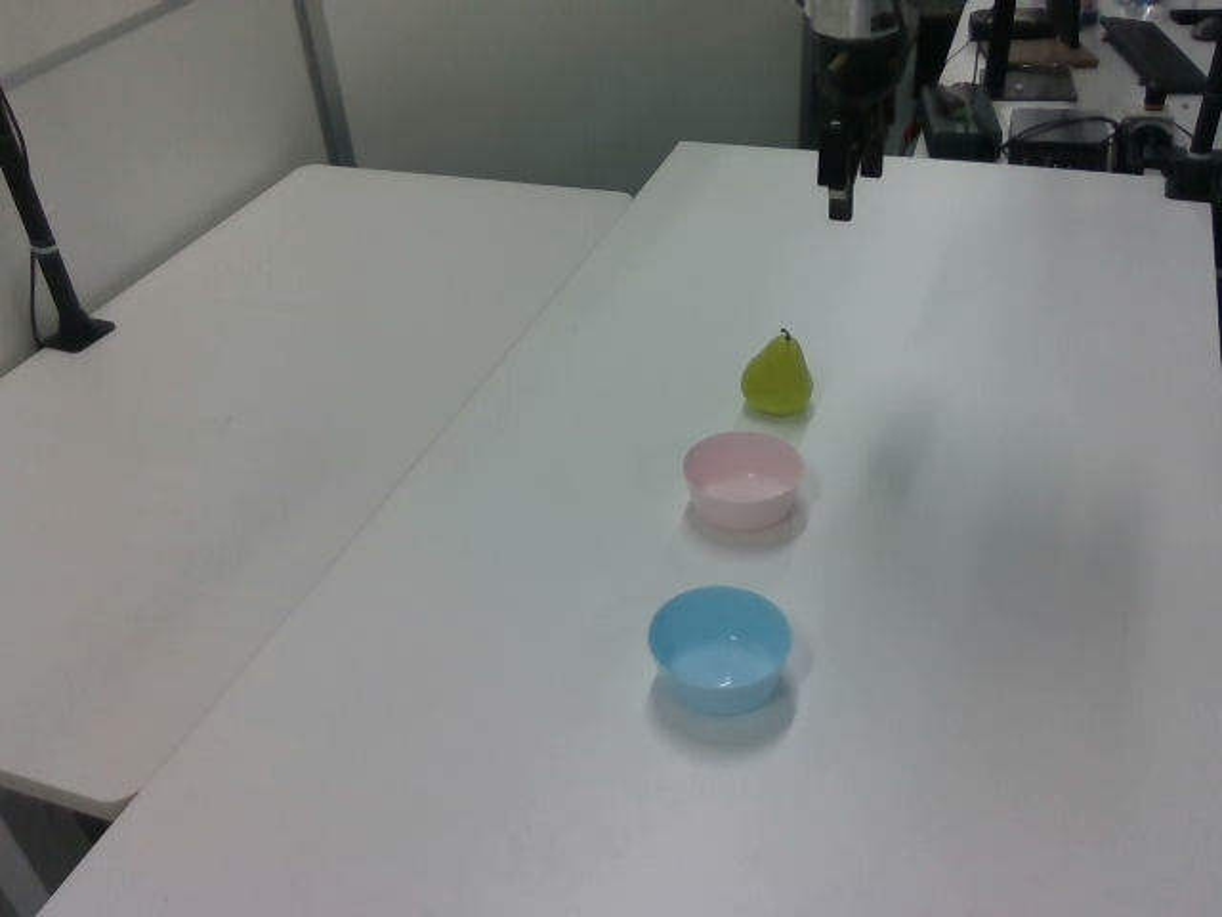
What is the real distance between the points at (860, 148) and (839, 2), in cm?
13.4
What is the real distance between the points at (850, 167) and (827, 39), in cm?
11.4
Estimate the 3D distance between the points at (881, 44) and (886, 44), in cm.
0.5
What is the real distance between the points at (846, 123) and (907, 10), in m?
0.104
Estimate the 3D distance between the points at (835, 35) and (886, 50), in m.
0.048
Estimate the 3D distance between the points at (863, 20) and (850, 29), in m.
0.013
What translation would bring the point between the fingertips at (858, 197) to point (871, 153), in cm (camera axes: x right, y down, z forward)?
1.6, -4.6, 1.2
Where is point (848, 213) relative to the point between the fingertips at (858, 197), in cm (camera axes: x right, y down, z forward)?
-1.8, 2.4, -4.2
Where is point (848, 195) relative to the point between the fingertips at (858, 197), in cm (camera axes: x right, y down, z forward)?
-2.0, 1.0, -5.3
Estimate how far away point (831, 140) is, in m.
1.033
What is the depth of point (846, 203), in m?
1.085
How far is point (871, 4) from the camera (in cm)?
97.4
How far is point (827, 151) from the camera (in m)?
1.040
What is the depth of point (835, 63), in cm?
102.3
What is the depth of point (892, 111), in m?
1.133
